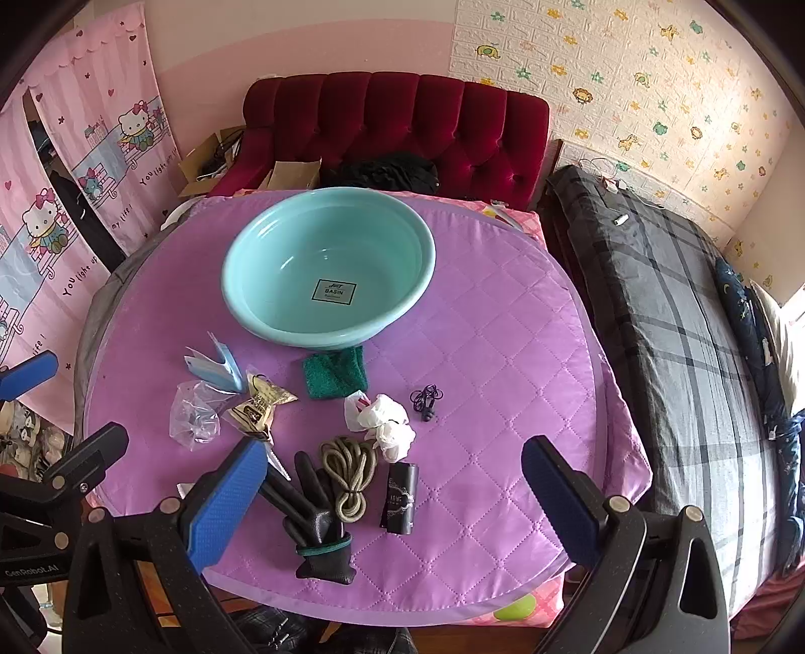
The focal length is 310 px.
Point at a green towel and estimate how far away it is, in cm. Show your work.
Position in the image: (331, 373)
Opposite edges: (305, 380), (363, 369)
Span in the image = sqrt((363 - 305)^2 + (380 - 369)^2) = 59 px
Physical span: about 7.4 cm
Distance from the camera = focal length * physical span / span in the image = 310 * 7.4 / 59 = 38.9 cm
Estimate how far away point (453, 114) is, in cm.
90.4
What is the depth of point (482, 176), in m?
1.07
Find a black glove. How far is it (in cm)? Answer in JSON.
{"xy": [320, 537], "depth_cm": 26.2}
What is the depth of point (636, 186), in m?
1.03
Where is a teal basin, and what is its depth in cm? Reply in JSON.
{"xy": [328, 266], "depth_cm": 46.2}
